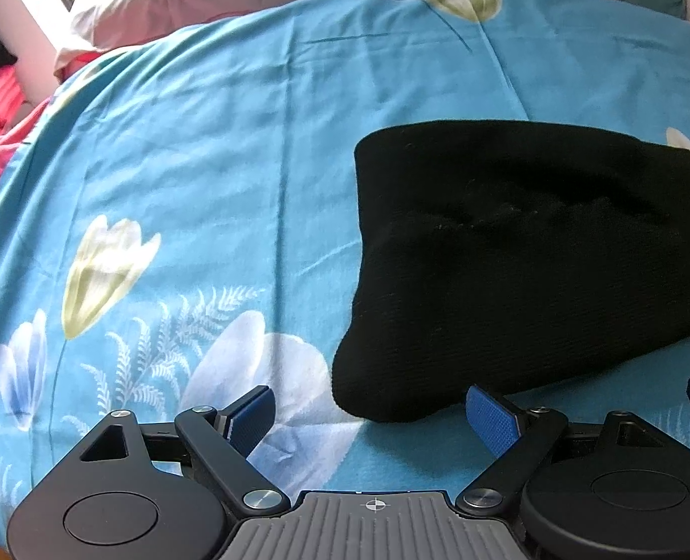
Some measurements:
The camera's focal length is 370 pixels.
**Question:** What's the camera's distance to the surface at (616, 48) in millimetres? A rough figure will do. Number only.
**Answer:** 298

**Question:** Of the surface at (351, 285) and the surface at (379, 251), is the latter farther from the camera? (yes/no)
**Answer:** no

**Question:** Please tell me the depth of the surface at (321, 288) as seen from the camera. Report lengths in millimetres. A rough figure will do. Number only.
**Answer:** 253

